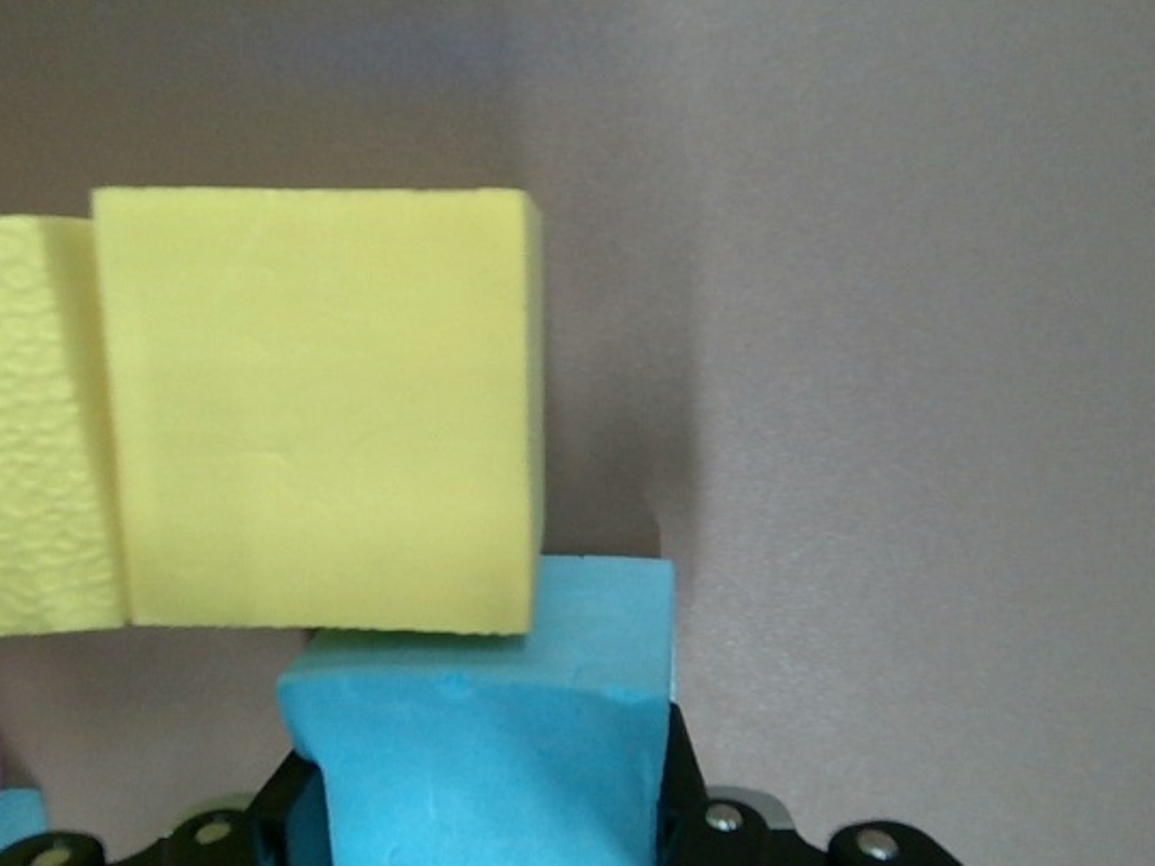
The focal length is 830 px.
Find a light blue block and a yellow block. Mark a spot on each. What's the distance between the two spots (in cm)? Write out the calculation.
Light blue block: pixel (495, 764), depth ≈ 12.0 cm
Yellow block: pixel (324, 353), depth ≈ 11.2 cm
Offset in the image plane ≈ 6.3 cm
Depth offset = 12.0 − 11.2 = 0.8 cm
Straight-line distance = √(offset in the image plane² + depth offset²) = √(6.3² + 0.8²) = 6.4 cm
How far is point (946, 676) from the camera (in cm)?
18.5
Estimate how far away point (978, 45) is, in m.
0.160
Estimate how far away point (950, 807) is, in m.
0.191
